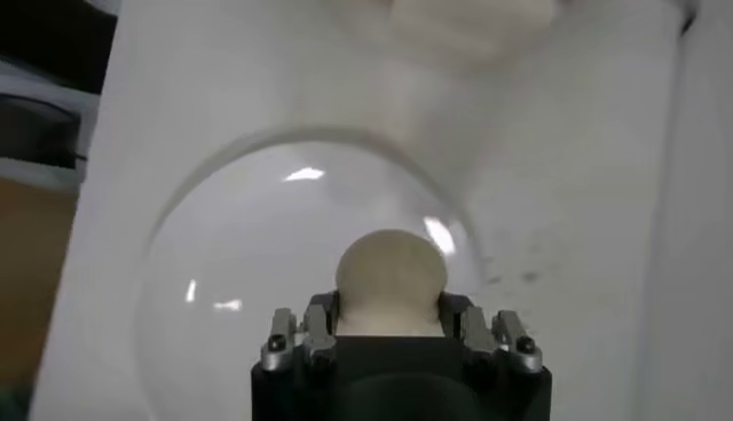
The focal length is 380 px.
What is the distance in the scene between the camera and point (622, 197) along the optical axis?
0.412 metres

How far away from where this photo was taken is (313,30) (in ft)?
1.201

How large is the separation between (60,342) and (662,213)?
617 millimetres

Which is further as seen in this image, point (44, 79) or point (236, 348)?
point (44, 79)

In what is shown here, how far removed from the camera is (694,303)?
37.3 centimetres

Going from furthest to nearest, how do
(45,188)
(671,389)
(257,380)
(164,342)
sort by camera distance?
(45,188), (671,389), (164,342), (257,380)

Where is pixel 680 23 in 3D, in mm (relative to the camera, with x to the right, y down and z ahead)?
(356, -217, 428)

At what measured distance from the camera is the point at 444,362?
0.147 metres

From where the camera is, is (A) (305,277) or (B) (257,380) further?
(A) (305,277)

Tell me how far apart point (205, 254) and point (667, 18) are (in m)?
0.558

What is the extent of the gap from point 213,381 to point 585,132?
45.4 cm

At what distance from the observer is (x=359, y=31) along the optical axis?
1.222 ft

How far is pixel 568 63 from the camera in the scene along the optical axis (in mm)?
406

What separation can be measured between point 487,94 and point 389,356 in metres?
0.323

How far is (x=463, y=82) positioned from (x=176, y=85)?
279 millimetres

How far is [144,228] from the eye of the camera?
0.338 meters

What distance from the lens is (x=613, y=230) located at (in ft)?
1.345

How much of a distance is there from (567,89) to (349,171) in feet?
0.847

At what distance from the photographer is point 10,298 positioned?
36.90 inches

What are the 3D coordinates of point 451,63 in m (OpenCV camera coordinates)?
(0.084, -0.154, 0.387)

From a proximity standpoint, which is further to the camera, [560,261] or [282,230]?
[560,261]

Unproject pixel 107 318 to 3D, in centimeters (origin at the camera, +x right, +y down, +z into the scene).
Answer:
(-23.4, 9.4, 33.0)

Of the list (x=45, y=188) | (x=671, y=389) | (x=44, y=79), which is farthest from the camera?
(x=45, y=188)
